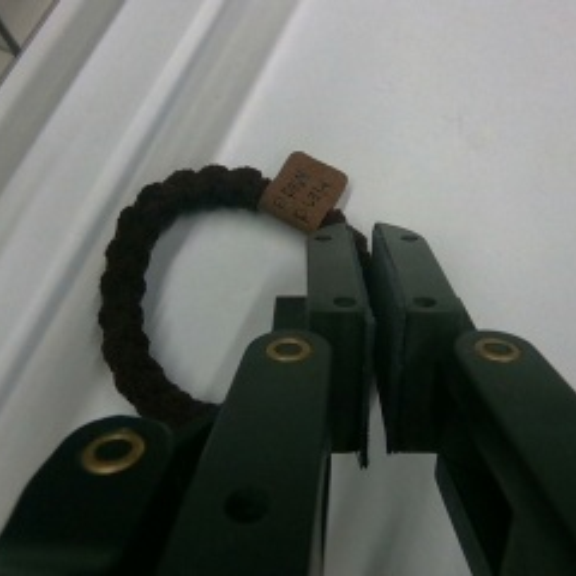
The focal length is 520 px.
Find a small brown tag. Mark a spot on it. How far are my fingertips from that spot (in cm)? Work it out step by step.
Where the fingertips would meet: pixel (370, 297), depth: about 11.2 cm
Small brown tag: pixel (301, 198), depth: about 11.1 cm
Forward = object depth - fingertip depth = 11.1 - 11.2 = -0.1 cm
Right of the fingertips: about -1.5 cm
Down from the fingertips: about -2.1 cm
Straight-line distance = sqrt(forward^2 + right^2 + down^2) = sqrt((-0.1)^2 + (-1.5)^2 + (-2.1)^2) = 2.6 cm
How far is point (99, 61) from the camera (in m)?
0.12
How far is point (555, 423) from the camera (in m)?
0.06
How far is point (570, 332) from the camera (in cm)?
10.9
